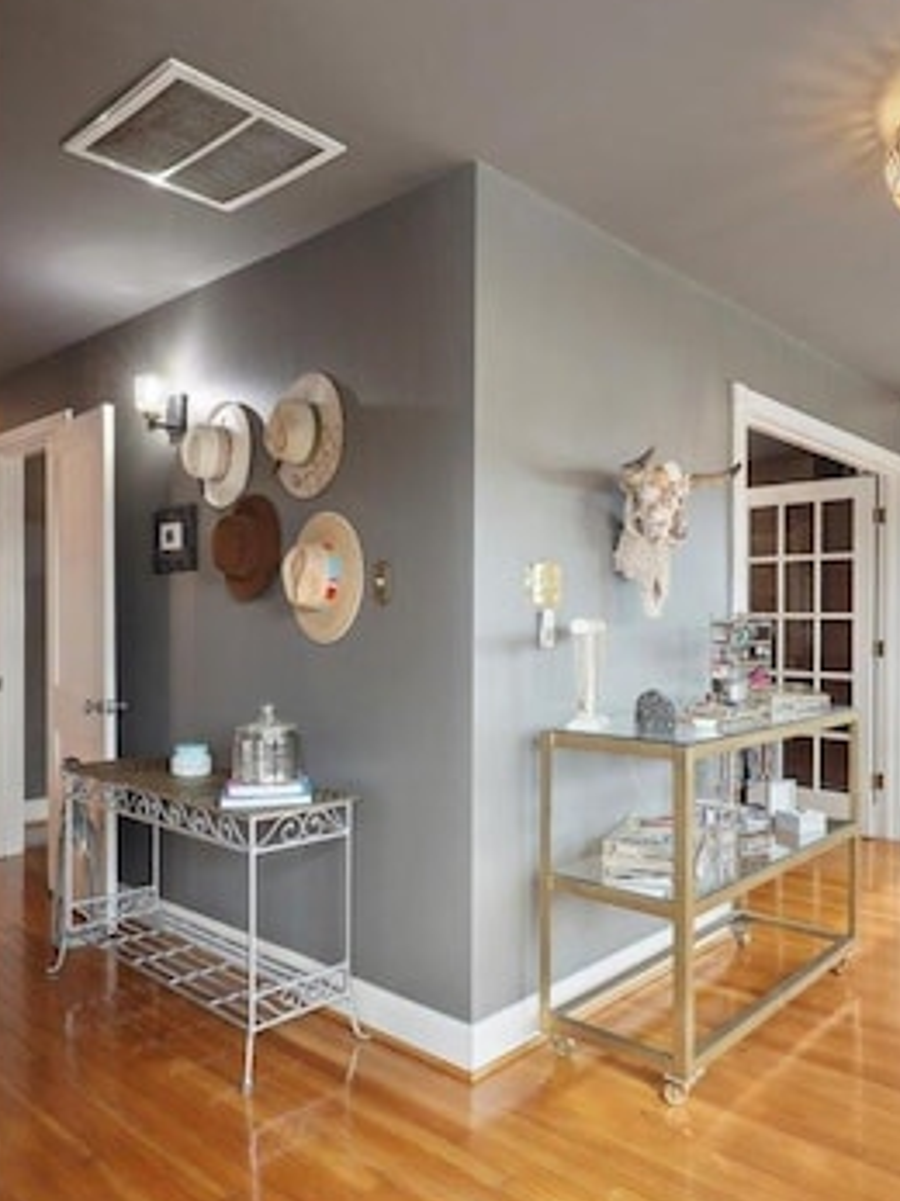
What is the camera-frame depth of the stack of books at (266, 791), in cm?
255.5
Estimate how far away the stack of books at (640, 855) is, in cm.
265.9
